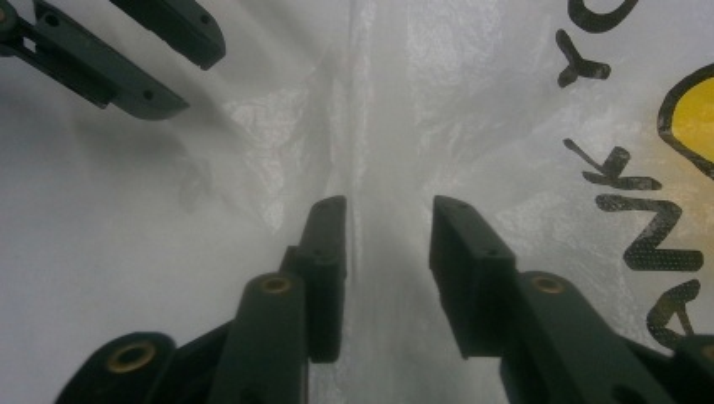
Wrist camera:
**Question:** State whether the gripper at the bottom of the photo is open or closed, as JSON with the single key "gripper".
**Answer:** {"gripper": "open"}

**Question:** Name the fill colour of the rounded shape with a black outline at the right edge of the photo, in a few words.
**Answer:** Yellow

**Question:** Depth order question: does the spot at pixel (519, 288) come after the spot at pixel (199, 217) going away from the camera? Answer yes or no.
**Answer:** no

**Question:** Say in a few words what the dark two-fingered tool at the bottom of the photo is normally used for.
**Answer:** Grasping and holding objects

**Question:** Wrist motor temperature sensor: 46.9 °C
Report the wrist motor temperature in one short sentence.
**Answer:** The wrist motor temperature is 46.9 °C.

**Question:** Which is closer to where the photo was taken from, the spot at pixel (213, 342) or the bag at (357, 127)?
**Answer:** The spot at pixel (213, 342), by the look of it.

